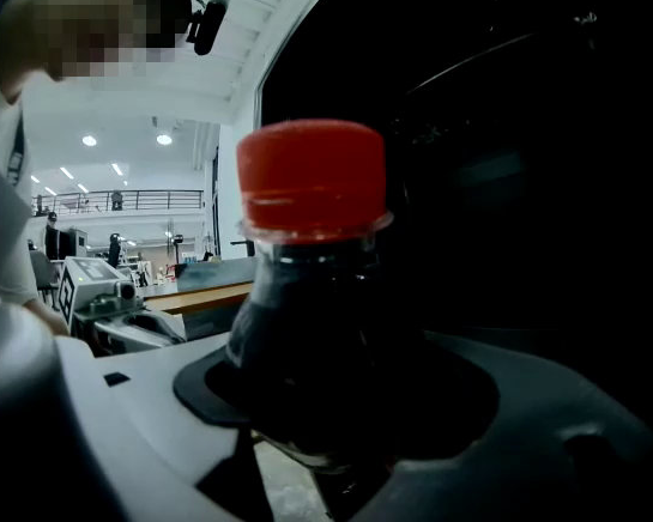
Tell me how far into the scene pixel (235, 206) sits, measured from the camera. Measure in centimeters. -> 183.4 cm
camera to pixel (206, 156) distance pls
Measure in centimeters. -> 520.9 cm
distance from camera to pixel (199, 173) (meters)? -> 5.526 m
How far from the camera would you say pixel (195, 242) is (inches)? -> 216.4 in
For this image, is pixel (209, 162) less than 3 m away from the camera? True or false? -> false
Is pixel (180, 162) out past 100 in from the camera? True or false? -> true
